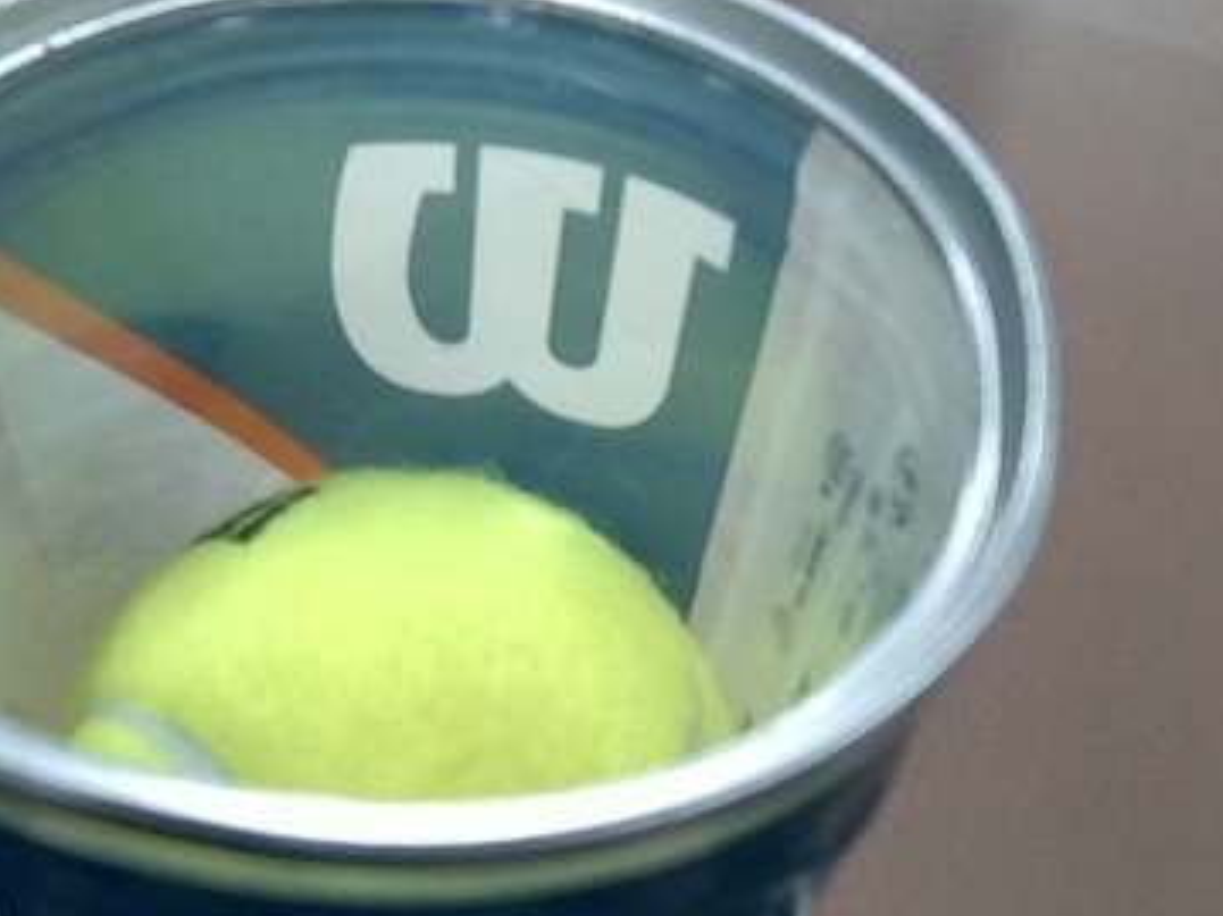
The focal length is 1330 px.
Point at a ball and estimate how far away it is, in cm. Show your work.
Pixel: (390, 631)
Edge pixels: (110, 633), (689, 633)
Size in pixels = 689 - 110 = 579 px
True size ≈ 6.5 cm
Depth = focal length * true size / size in pixels = 1330 * 6.5 / 579 = 14.9 cm
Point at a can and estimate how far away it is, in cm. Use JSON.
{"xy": [216, 219], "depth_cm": 12.9}
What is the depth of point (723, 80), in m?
0.117
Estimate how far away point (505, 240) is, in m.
0.132
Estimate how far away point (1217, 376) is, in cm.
33.9
